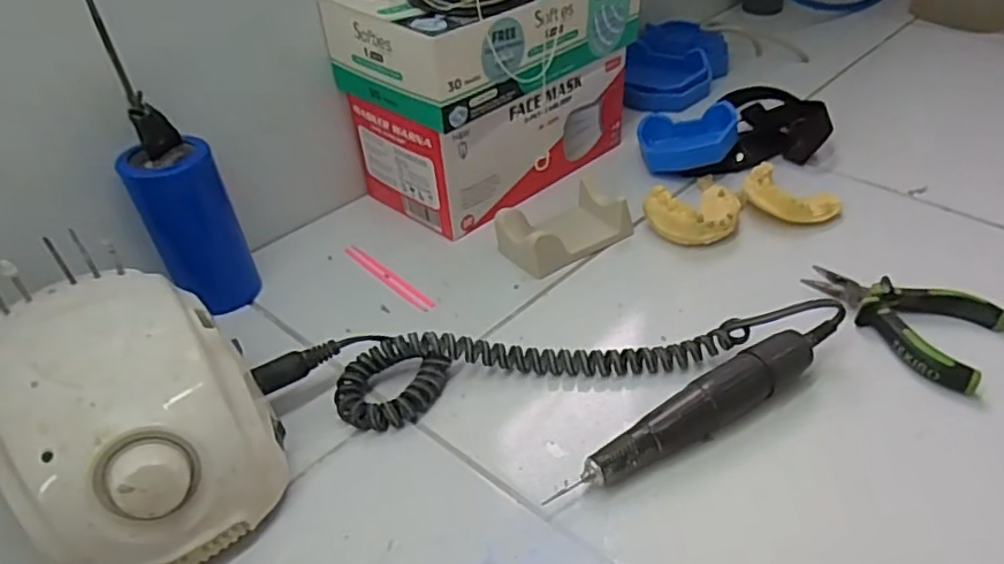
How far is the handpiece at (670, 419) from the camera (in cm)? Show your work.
Edges: (544, 502), (800, 332)
Actual size ≈ 16.0 cm
Size in the image = √((800 − 544)² + (502 − 332)²) = 307 px
Focal length ≈ 680 px
Depth = focal length × actual size ÷ size in the image = 680 × 16.0 ÷ 307 = 35.4 cm
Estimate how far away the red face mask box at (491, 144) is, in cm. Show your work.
Edges: (364, 174), (622, 132)
Actual size ≈ 20.7 cm
Size in the image = √((622 − 364)² + (174 − 132)²) = 261 px
Depth = focal length × actual size ÷ size in the image = 680 × 20.7 ÷ 261 = 53.9 cm
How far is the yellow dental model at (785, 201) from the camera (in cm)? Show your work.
Edges: (749, 172), (839, 216)
Actual size ≈ 7.6 cm
Size in the image = √((839 − 749)² + (216 − 172)²) = 100 px
Depth = focal length × actual size ÷ size in the image = 680 × 7.6 ÷ 100 = 51.7 cm
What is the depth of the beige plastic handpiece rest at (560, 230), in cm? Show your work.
Edges: (499, 251), (627, 202)
Actual size ≈ 9.8 cm
Size in the image = √((627 − 499)² + (251 − 202)²) = 137 px
Depth = focal length × actual size ÷ size in the image = 680 × 9.8 ÷ 137 = 48.6 cm
